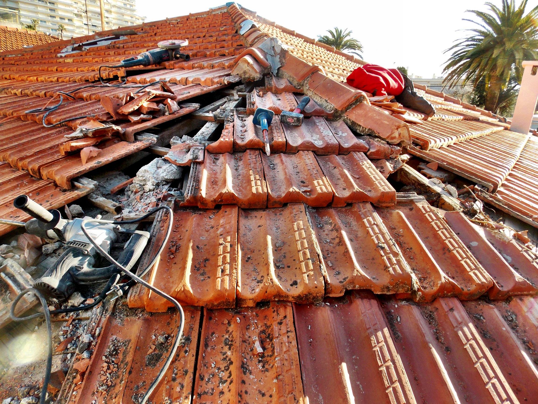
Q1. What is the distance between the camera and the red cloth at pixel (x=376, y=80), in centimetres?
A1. It's 237.6cm away.

